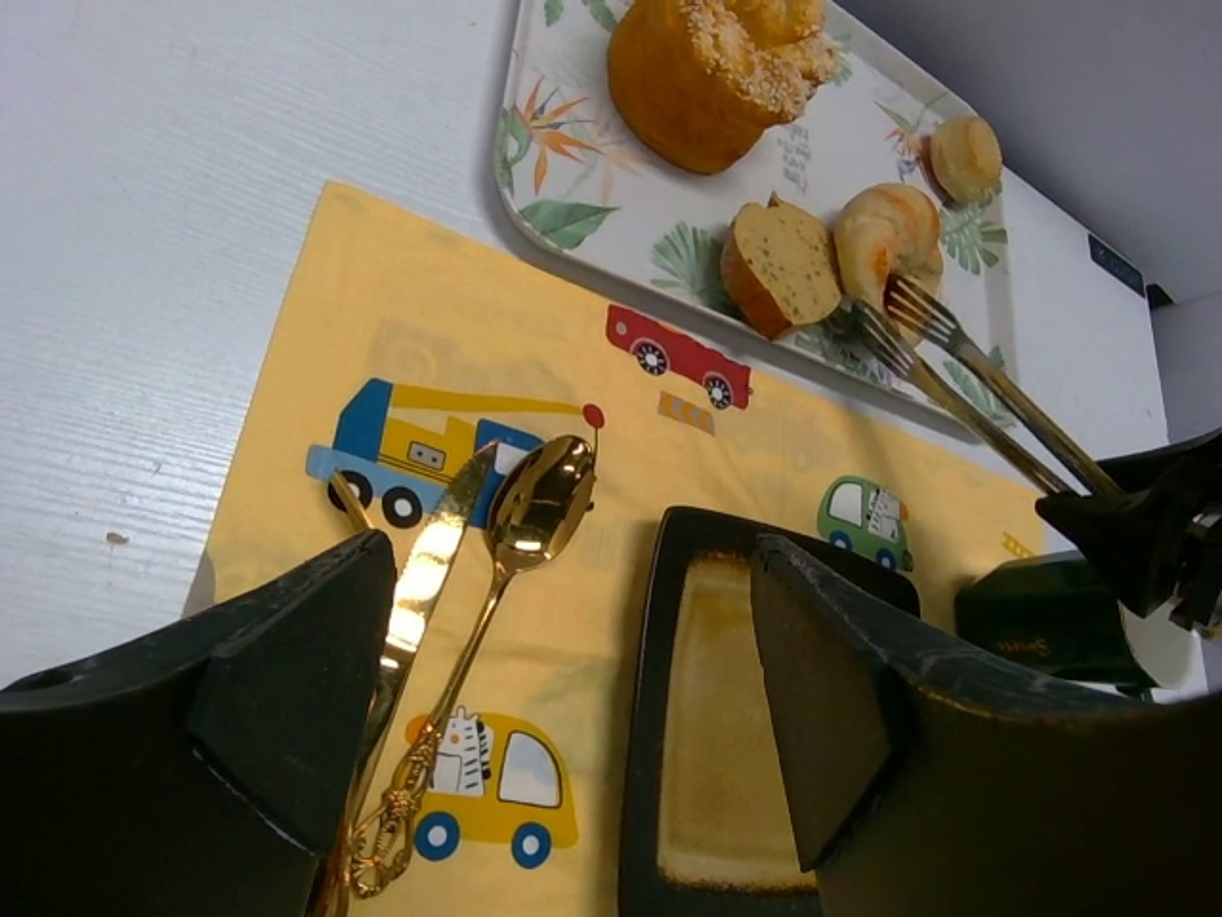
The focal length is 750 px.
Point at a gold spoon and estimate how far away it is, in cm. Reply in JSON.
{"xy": [541, 505], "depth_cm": 33.2}
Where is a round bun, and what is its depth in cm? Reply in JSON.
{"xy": [965, 151], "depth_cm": 57.8}
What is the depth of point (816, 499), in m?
0.46
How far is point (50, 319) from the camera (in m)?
0.27
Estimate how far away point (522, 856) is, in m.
0.32
